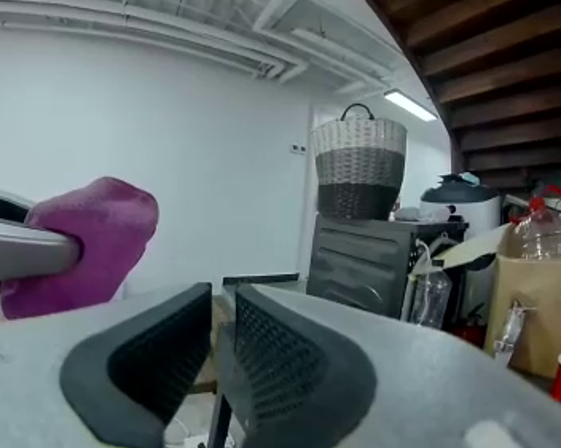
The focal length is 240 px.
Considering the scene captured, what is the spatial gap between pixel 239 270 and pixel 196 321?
240.7cm

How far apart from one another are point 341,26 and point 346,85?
95.8cm

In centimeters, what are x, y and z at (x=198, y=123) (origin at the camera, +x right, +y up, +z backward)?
(-73.4, 90.8, -197.9)

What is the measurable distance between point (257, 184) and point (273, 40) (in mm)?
1396

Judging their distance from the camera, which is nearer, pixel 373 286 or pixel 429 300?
pixel 429 300

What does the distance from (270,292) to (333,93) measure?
3.245 meters

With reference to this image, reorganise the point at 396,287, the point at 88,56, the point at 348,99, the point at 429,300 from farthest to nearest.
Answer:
the point at 348,99 → the point at 88,56 → the point at 396,287 → the point at 429,300

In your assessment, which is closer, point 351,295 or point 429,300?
point 429,300

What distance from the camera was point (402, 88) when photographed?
103.11 inches

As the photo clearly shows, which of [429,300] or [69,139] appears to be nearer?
[429,300]

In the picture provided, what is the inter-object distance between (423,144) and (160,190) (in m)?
3.898

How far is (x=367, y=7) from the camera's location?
1344 millimetres

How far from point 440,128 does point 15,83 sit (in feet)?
19.195

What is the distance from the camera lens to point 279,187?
2.537 meters

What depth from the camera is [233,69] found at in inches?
81.73

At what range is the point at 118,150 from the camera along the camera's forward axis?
1.647 m

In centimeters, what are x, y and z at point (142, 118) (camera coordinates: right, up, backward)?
(-116.8, 87.6, -170.3)

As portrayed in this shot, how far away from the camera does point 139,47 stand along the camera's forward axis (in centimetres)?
154.7

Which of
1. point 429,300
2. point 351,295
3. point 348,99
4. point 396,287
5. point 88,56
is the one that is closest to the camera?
point 429,300

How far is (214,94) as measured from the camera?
6.614ft

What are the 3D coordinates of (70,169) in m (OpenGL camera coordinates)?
(-1.679, 0.364, -1.462)

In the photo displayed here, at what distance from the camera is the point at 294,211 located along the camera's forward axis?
2.677 meters

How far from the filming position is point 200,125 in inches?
78.37
